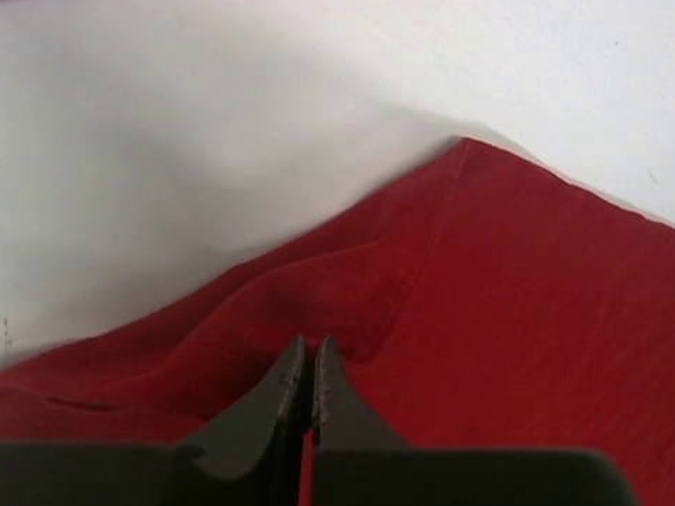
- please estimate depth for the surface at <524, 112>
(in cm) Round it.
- 23 cm
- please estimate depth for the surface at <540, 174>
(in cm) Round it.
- 24 cm
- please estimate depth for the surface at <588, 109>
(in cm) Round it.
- 25 cm
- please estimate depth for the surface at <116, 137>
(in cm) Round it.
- 16 cm
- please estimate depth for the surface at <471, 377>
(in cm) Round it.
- 26 cm
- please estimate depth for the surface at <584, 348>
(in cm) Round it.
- 29 cm
